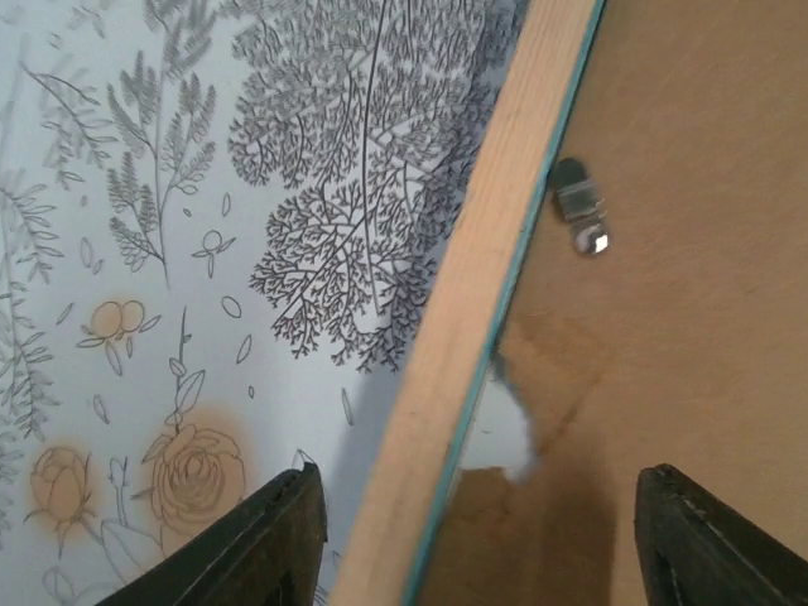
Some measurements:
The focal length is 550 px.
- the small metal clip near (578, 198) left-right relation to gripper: right
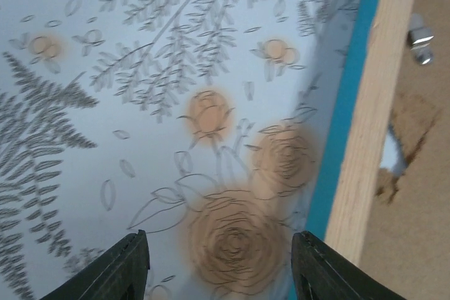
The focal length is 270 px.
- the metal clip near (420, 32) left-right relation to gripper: right
